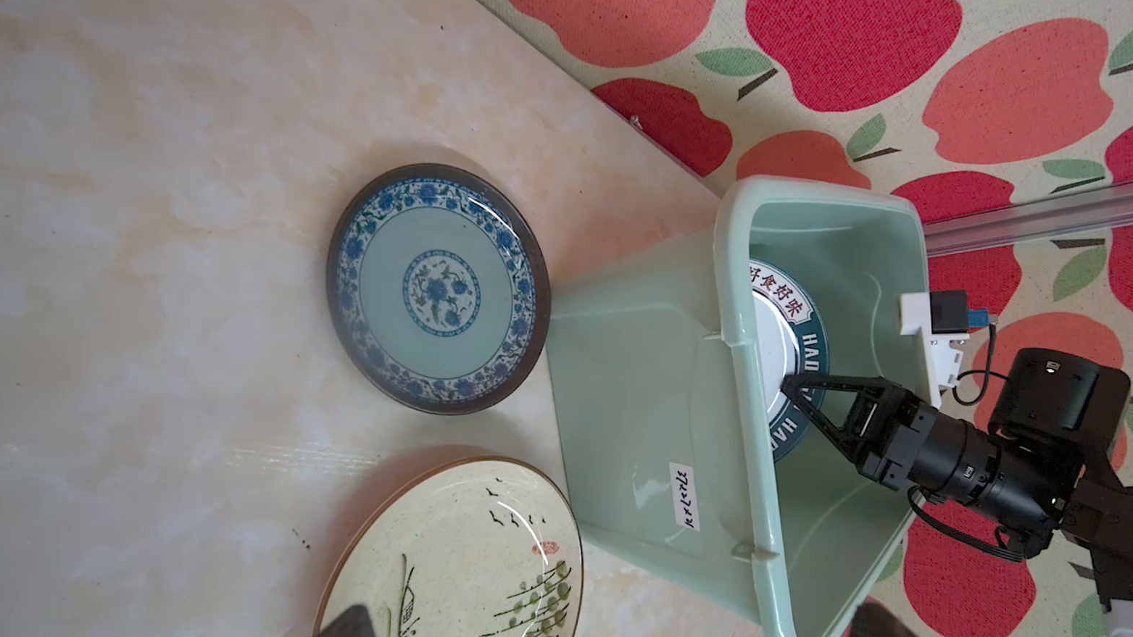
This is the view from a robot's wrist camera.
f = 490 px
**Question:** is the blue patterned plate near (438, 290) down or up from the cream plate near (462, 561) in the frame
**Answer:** up

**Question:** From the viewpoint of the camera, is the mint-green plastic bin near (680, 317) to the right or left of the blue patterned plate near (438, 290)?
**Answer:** right

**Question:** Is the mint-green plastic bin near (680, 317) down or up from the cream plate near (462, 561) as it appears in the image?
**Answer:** up

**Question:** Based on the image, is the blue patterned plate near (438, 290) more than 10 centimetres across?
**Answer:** yes

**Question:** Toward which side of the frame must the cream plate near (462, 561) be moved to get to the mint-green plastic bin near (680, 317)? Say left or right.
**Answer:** right

